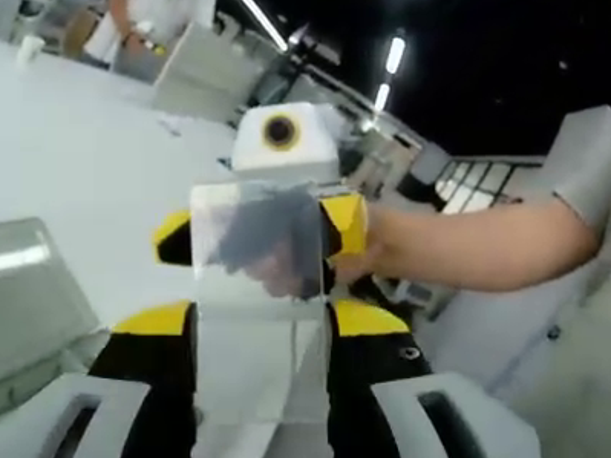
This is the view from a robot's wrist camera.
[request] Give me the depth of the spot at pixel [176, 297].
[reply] 403 mm or so.
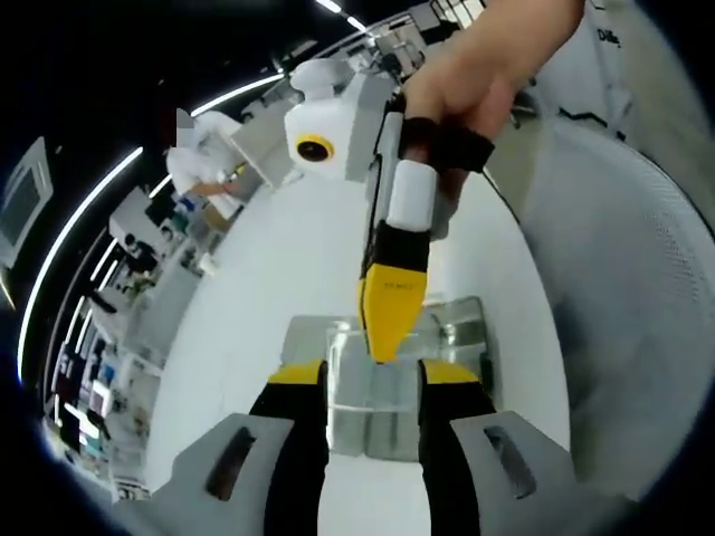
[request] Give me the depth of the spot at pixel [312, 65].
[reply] 116 mm or so.
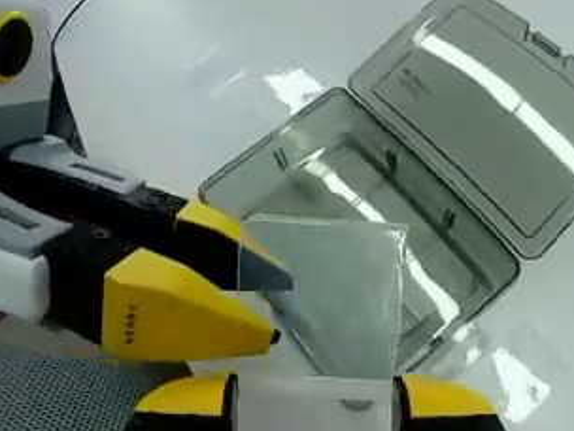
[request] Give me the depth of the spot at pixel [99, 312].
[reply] 83 mm or so.
